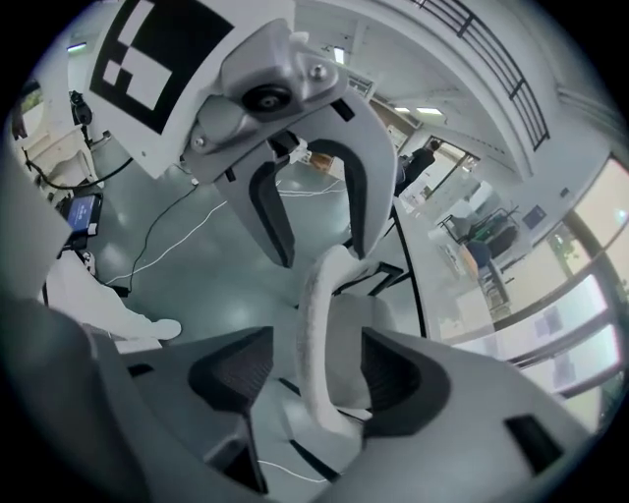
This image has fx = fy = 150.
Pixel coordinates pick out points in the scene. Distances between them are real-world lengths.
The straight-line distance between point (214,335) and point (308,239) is 1009 millimetres.
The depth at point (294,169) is 1984 millimetres.
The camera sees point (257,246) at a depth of 1071 millimetres.
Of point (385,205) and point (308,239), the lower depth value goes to point (385,205).
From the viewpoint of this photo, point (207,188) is 1174 millimetres away.
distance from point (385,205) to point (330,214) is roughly 1637 millimetres
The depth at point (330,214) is 1667 millimetres.
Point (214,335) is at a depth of 645 millimetres.
